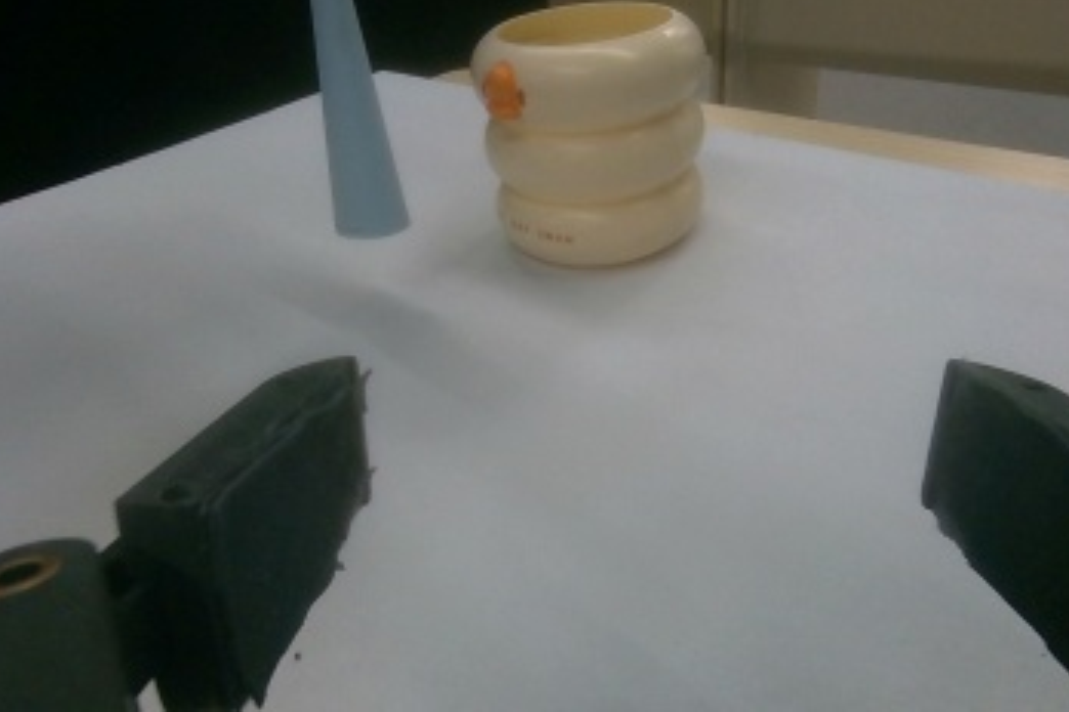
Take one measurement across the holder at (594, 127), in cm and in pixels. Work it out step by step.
Actual span ≈ 9.7 cm
Opposite edges: (486, 133), (701, 133)
Apparent span = 701 - 486 = 215 px
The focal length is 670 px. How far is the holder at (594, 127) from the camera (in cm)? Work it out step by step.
Distance = focal length · actual span / apparent span = 670 · 9.7 / 215 = 30.2 cm
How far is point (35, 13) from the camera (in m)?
0.537
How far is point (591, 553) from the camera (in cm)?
19.5
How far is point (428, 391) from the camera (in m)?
0.258
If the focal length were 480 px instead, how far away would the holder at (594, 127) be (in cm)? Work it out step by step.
Distance = focal length · actual span / apparent span = 480 · 9.7 / 215 = 21.7 cm
